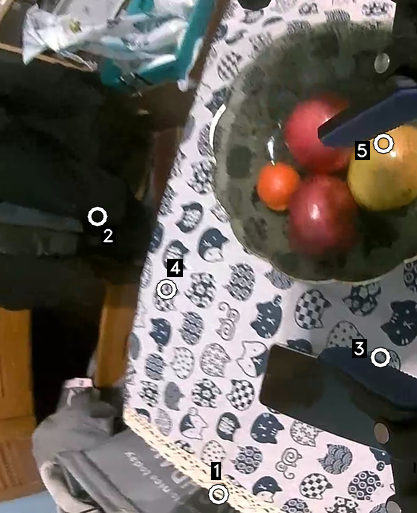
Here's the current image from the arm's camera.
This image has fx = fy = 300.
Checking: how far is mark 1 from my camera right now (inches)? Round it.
12
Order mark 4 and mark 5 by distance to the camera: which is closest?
mark 5
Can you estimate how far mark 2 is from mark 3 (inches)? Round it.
19
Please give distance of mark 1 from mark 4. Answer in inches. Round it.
11
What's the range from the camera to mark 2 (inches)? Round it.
20
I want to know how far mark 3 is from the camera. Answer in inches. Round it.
9
